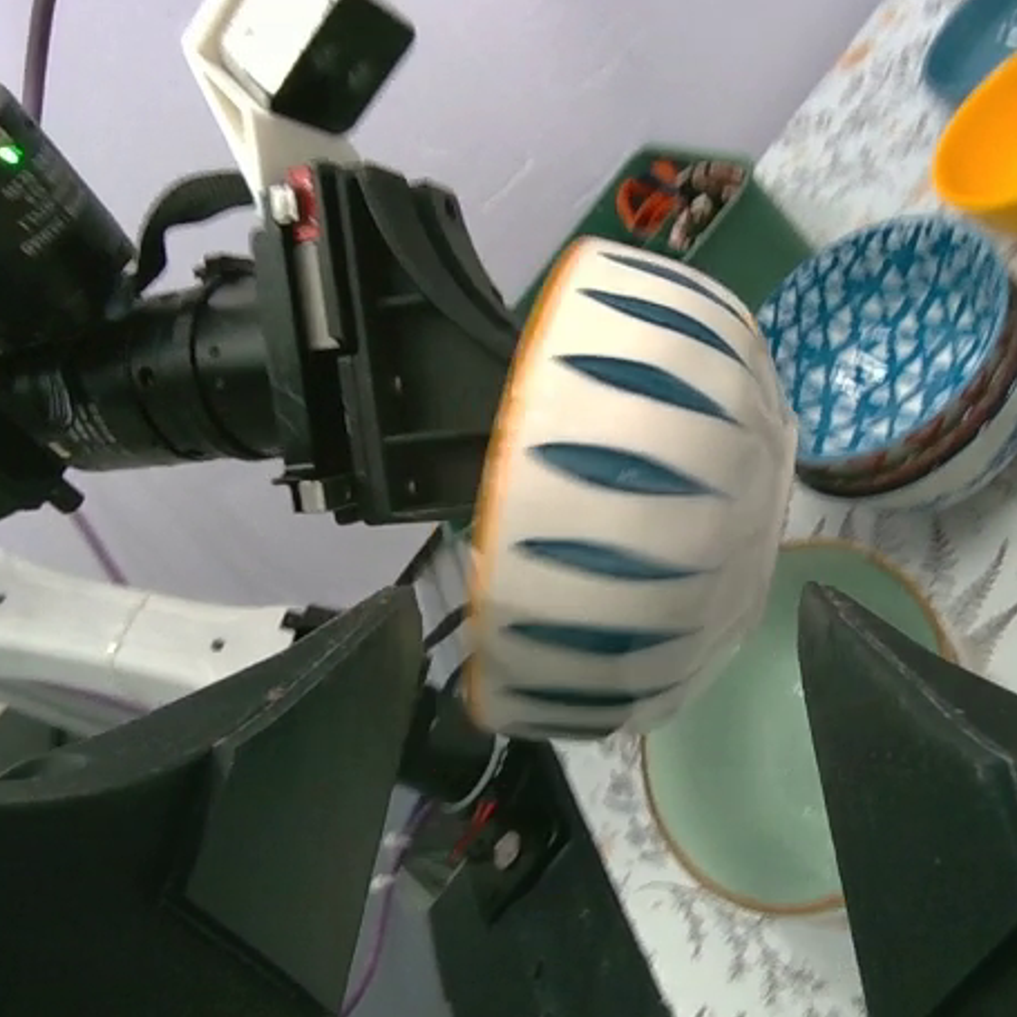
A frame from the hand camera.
Prompt: Is it the striped bowl @ x=638, y=481 or the blue-white patterned bowl @ x=886, y=325 that's farther from the camera?
Response: the blue-white patterned bowl

Prompt: From the image, estimate how long the striped bowl @ x=638, y=481 really is. In meters, please.
Response: 0.094 metres

